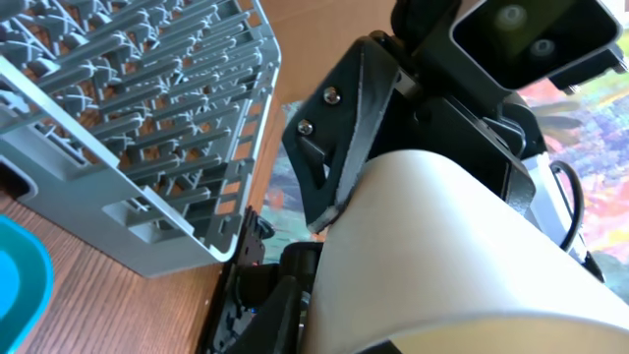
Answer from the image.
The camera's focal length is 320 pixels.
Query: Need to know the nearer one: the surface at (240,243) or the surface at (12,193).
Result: the surface at (12,193)
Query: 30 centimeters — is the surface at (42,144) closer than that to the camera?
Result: yes
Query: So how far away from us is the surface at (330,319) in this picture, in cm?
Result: 6.9 centimeters
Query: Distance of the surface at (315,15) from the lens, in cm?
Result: 72.2 centimeters
